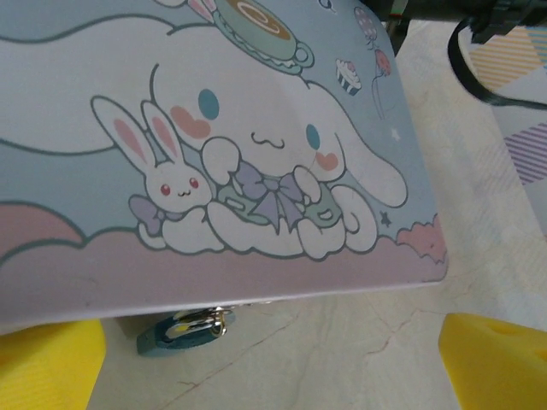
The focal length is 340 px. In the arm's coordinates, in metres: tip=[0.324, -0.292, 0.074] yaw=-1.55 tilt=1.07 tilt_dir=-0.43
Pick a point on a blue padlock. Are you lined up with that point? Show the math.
Blue padlock: at (181, 331)
Spot straight below the gripper: (201, 342)
Gap right in the picture: about -0.008 m
Gap up in the picture: about 0.003 m
Picture right, in the arm's axes = (cos(yaw), sin(yaw)) = (cos(-1.55), sin(-1.55)) = (0.021, -1.000)
Picture up, in the arm's axes = (-sin(yaw), cos(yaw)) = (1.000, 0.021)
Move = gap right * picture right + gap up * picture up = -0.008 * (0.021, -1.000) + 0.003 * (1.000, 0.021) = (0.003, 0.008) m
New position = tip + move = (0.324, -0.292) + (0.003, 0.008) = (0.327, -0.284) m
Distance to move = sqrt(0.003^2 + 0.008^2) = 0.009 m
Lined up (within 0.02 m)? 0.009 < 0.02, so yes
